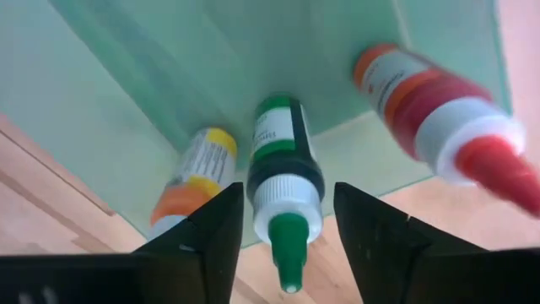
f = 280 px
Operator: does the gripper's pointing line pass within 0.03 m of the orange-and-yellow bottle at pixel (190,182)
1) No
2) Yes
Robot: 1
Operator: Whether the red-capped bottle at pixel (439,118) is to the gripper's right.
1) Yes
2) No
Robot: 1
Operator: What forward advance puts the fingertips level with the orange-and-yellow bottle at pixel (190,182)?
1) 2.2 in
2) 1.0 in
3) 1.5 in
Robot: 2
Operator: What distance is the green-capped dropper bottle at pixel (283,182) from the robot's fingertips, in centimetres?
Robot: 1.4 cm.
